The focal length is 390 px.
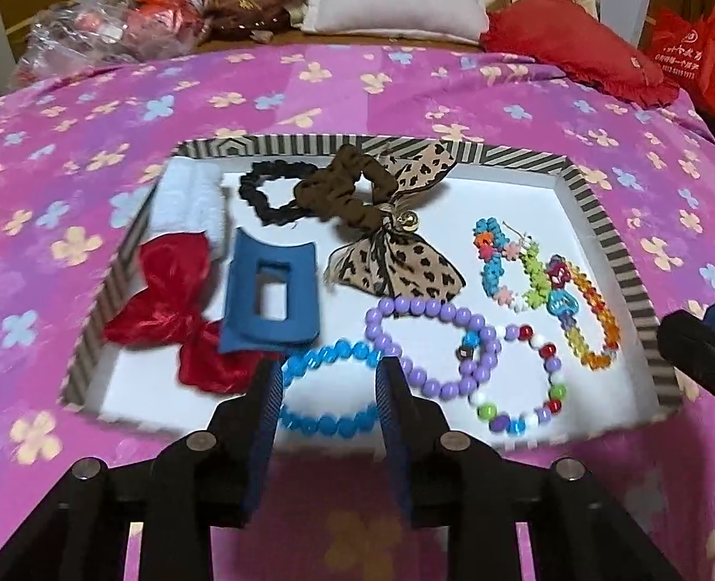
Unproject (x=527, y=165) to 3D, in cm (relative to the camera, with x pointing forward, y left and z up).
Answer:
(29.0, -14.4, 10.2)

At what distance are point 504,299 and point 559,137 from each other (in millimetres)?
271

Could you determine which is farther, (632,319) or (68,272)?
(68,272)

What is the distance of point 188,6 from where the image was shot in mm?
587

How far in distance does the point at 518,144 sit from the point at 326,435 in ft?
1.107

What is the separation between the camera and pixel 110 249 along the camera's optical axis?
0.249 metres

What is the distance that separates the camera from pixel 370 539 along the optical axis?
0.152 metres

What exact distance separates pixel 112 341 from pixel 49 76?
68.5cm

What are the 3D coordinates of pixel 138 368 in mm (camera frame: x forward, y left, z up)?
(194, 125, -47)

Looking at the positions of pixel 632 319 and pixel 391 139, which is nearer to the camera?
pixel 632 319

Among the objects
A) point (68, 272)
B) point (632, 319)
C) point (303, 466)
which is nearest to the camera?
point (303, 466)

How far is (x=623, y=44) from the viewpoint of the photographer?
0.502 meters

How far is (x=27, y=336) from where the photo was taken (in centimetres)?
19.9

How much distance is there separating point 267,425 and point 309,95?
396mm

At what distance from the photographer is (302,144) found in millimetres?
282

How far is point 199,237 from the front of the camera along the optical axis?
0.686 ft

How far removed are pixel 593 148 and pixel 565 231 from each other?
7.42 inches

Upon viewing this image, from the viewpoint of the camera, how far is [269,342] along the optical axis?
0.622ft

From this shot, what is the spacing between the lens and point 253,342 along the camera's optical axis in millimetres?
188

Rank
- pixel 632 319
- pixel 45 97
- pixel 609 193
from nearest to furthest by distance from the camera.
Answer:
pixel 632 319 → pixel 609 193 → pixel 45 97

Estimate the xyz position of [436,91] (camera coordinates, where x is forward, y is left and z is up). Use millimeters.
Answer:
(390, -92, 223)

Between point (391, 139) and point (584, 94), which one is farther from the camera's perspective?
point (584, 94)

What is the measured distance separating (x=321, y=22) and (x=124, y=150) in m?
0.537
